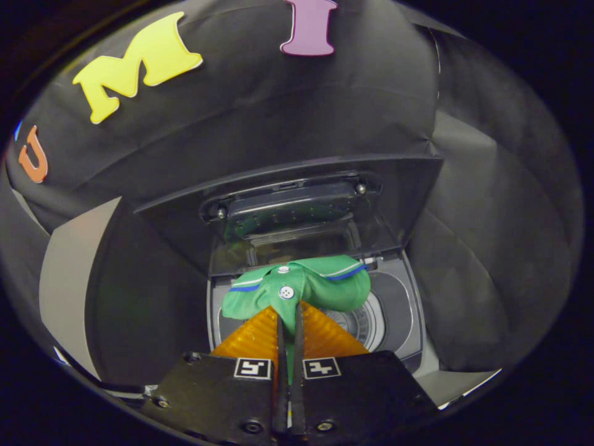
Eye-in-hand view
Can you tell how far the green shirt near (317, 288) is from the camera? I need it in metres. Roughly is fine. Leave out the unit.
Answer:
0.14
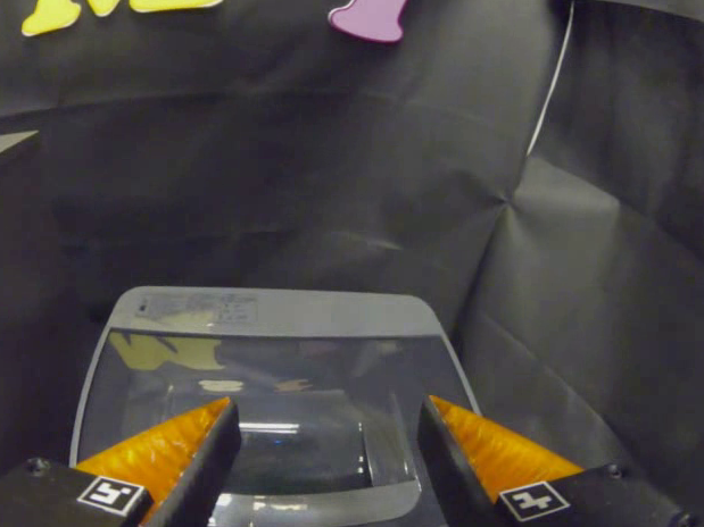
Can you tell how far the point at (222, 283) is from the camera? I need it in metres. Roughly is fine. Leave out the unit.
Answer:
0.84
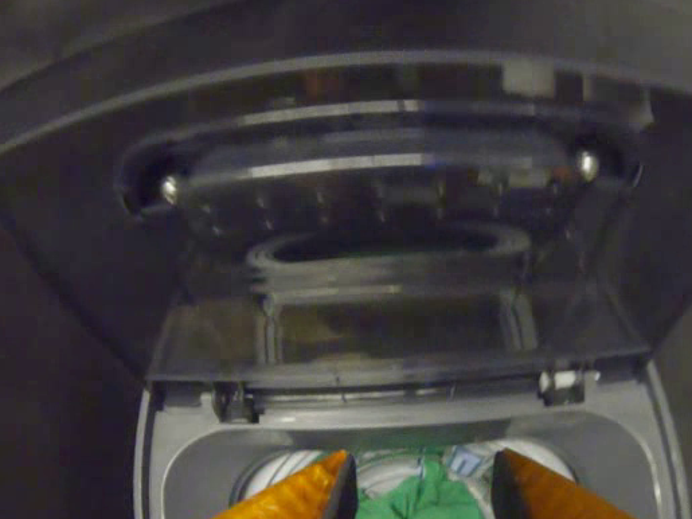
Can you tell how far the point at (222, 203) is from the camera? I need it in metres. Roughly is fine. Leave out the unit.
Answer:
0.16
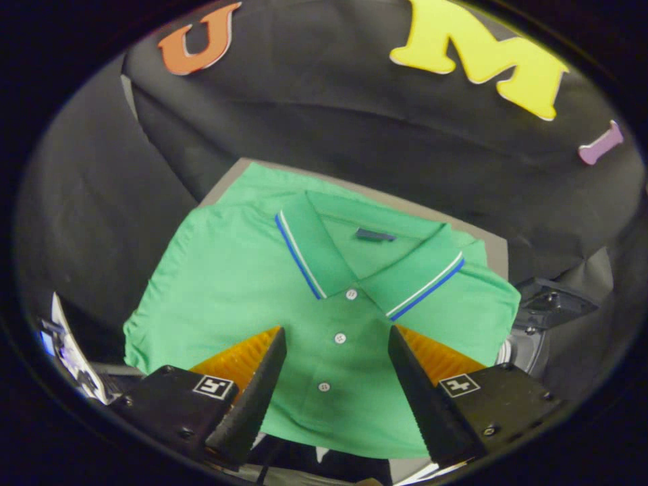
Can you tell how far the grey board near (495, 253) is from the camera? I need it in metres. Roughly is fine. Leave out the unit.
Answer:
0.20
